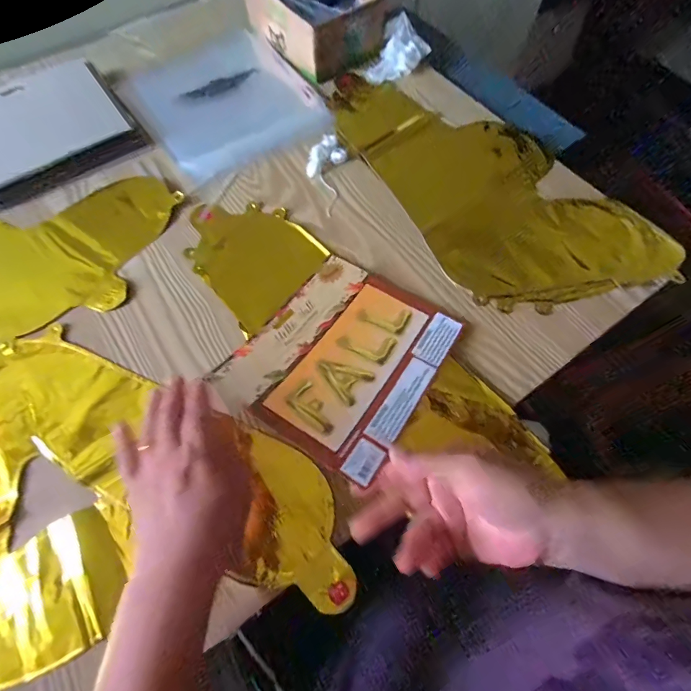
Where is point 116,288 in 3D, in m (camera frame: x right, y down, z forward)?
(-0.246, -0.062, 0.403)

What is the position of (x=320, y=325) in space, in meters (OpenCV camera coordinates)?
(-0.024, -0.019, 0.362)

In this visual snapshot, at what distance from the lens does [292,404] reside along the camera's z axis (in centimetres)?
30.9

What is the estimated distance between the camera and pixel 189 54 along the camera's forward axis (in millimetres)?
600

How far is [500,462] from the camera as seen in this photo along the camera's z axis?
12.12 inches

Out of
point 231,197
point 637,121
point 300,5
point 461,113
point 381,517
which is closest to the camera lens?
point 381,517

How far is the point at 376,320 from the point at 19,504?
34.7 cm

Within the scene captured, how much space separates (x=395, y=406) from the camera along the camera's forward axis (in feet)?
1.042

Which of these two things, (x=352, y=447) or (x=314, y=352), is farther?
(x=314, y=352)

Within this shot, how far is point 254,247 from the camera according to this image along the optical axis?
0.419m

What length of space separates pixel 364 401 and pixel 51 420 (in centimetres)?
28.7

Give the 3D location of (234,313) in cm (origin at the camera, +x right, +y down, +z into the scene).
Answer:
(-11.5, -3.3, 38.6)

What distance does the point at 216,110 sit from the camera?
0.531 meters

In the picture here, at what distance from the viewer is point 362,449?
0.947 feet

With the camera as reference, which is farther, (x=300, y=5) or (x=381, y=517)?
(x=300, y=5)

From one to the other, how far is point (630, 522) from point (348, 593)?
0.701ft

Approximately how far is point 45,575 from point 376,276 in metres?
0.384

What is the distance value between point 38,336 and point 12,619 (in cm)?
24.5

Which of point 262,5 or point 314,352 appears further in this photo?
point 262,5

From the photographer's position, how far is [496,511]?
246mm

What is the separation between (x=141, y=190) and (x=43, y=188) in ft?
0.435

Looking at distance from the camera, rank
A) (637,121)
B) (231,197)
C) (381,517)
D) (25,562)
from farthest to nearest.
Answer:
1. (231,197)
2. (637,121)
3. (25,562)
4. (381,517)

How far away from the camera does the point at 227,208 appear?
0.444 metres
